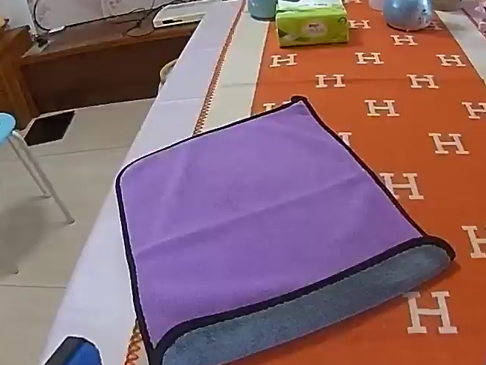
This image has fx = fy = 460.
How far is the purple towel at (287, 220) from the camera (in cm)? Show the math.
Real size ~ 29.6 cm
Edge pixels: (131, 279), (383, 185)
Size in pixels = sqrt((383 - 131)**2 + (279 - 185)**2) = 269 px
Depth = focal length * real size / size in pixels = 460 * 29.6 / 269 = 50.6 cm
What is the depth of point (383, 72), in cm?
74.0
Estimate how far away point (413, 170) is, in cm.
54.8
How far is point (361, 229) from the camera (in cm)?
47.6
